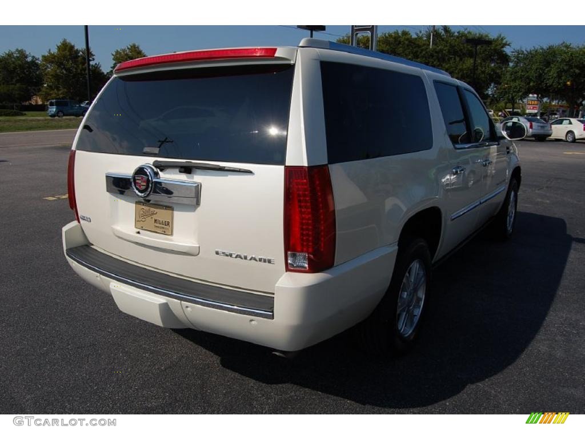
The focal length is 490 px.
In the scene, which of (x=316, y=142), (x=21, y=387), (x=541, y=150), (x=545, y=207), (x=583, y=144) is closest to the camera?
(x=316, y=142)

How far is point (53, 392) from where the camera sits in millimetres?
2795

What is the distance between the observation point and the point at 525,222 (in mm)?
7387

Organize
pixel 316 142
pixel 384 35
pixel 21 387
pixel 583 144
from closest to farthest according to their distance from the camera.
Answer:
pixel 316 142 < pixel 21 387 < pixel 583 144 < pixel 384 35

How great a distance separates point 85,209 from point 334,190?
174 cm

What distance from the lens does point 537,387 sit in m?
2.92

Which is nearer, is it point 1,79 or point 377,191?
point 377,191

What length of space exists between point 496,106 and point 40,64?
55190mm

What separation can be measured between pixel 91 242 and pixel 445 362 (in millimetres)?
2480

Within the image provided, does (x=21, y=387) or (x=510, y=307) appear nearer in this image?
(x=21, y=387)

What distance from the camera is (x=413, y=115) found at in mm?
3363

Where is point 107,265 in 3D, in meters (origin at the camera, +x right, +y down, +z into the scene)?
(-1.13, 0.28, 3.00)

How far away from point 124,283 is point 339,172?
1.37m

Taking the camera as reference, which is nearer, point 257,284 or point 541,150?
point 257,284

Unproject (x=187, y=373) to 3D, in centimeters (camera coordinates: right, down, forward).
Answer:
(-65, 96, 304)

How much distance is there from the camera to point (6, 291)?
425cm

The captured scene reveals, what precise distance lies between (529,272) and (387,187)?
9.88 feet

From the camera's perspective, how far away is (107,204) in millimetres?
2977

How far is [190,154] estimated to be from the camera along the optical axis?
8.43ft

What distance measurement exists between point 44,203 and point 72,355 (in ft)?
18.0

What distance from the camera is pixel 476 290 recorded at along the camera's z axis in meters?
4.50

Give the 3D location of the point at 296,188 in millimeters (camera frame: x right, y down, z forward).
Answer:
(20, -145, 2281)

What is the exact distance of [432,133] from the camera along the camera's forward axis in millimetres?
3564
